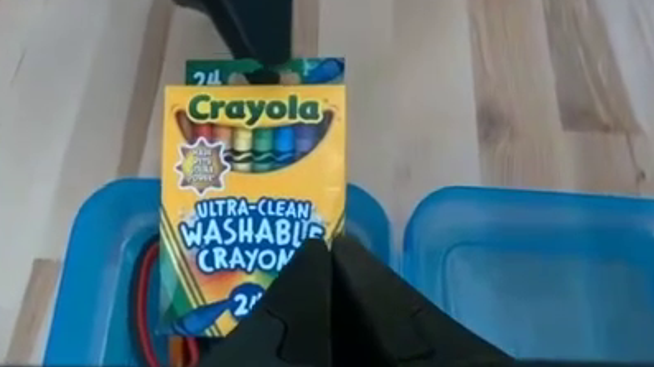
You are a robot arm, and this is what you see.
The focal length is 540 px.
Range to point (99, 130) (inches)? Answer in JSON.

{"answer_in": 11.3}

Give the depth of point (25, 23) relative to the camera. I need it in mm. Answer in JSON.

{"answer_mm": 318}

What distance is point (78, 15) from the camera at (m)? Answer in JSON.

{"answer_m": 0.321}

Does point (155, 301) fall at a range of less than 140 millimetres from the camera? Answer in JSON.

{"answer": false}

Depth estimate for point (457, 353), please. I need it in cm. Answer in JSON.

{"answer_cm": 6.4}

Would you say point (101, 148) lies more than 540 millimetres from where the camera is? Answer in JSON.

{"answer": false}

